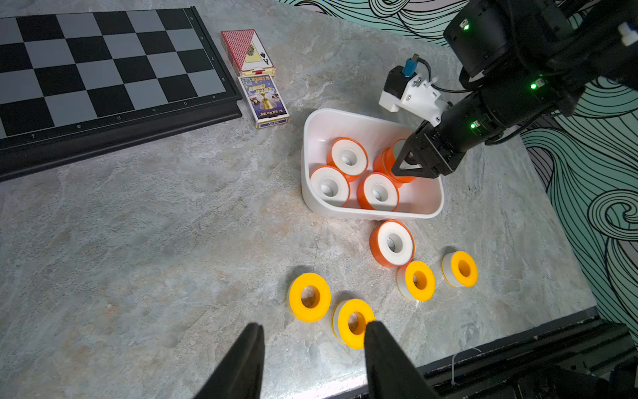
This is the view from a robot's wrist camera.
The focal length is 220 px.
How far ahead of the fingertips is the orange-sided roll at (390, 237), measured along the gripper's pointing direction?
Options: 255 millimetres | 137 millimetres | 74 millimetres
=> 255 millimetres
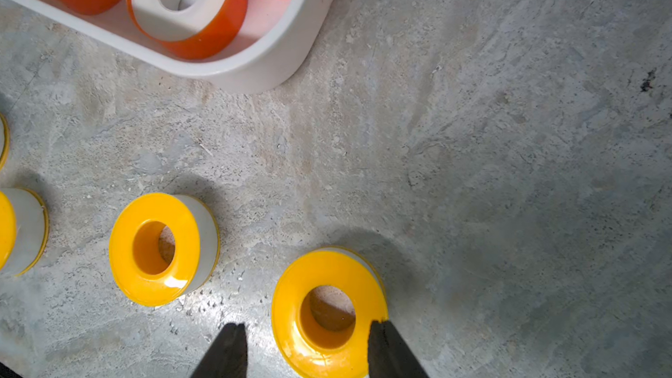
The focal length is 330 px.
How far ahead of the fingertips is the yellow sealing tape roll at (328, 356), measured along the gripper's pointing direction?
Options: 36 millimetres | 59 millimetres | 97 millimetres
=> 36 millimetres
